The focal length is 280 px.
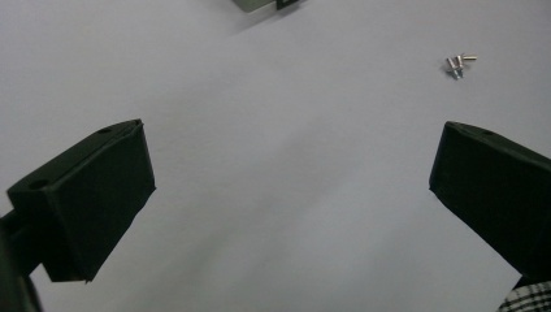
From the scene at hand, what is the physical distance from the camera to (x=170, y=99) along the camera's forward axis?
193 mm

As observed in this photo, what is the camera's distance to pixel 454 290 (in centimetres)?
16.1

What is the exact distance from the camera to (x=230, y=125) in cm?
19.0

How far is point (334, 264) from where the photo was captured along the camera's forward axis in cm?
16.1

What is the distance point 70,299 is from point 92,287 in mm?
11

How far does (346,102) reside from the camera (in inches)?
8.12

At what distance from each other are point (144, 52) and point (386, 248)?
0.213 meters

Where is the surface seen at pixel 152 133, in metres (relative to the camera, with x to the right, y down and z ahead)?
(-0.079, -0.014, 0.183)

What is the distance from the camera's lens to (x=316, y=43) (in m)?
0.228

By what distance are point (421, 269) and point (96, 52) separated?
26.1 centimetres

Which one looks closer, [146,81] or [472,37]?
[146,81]

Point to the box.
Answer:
(260, 4)

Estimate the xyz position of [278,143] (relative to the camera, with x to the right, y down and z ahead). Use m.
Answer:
(0.003, -0.008, 0.187)

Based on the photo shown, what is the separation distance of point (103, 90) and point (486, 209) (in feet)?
0.714

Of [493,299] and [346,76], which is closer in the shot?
[493,299]

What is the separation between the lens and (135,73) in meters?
0.199

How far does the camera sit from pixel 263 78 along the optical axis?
0.207 meters

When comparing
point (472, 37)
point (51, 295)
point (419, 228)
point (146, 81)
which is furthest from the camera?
point (472, 37)
